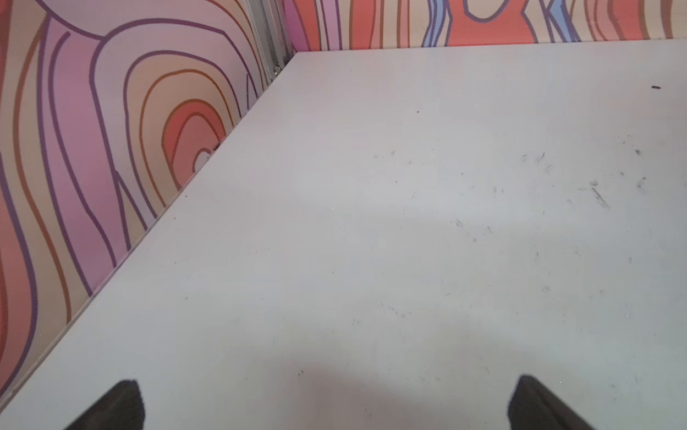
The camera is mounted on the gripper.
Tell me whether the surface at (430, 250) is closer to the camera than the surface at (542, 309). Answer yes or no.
no
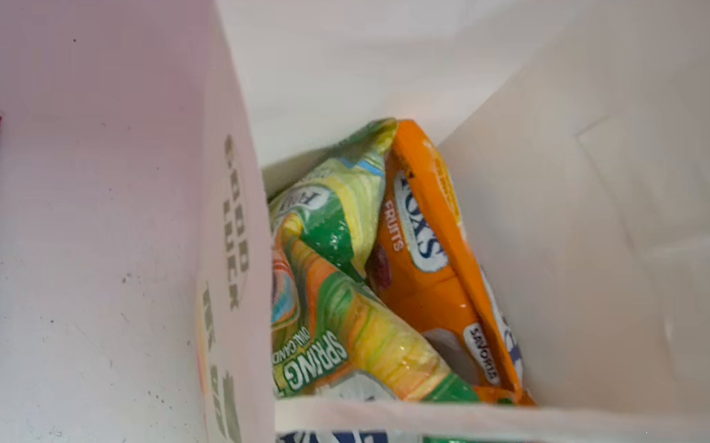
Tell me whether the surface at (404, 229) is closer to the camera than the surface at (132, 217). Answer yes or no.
yes
